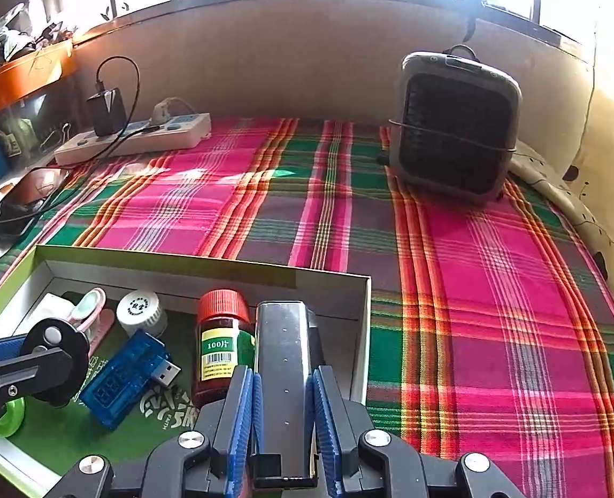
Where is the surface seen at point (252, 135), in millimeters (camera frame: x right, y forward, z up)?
(-68, 413, 151)

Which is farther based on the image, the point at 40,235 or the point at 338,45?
the point at 338,45

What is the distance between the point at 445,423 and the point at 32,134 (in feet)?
2.385

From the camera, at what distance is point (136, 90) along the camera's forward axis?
1.639 ft

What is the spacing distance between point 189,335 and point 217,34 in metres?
0.475

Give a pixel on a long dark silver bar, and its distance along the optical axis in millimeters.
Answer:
(284, 363), 117 millimeters

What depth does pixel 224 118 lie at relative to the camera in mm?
480

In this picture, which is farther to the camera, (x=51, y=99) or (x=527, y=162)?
(x=51, y=99)

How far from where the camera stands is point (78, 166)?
382 mm

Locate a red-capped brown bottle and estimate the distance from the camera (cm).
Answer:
(223,342), 13.5 cm

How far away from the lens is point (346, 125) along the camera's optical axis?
1.457 ft

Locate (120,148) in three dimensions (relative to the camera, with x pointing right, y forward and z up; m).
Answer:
(-0.251, 0.388, 0.148)

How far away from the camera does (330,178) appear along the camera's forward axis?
0.316m

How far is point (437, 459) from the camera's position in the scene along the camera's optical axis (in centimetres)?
6.8

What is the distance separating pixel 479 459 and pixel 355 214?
0.223 metres

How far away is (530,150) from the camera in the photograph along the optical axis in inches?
15.29

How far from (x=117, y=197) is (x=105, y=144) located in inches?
6.34

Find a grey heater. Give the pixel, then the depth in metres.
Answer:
(455, 123), 0.252 metres

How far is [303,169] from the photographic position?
33.1cm

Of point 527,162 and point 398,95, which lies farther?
point 527,162
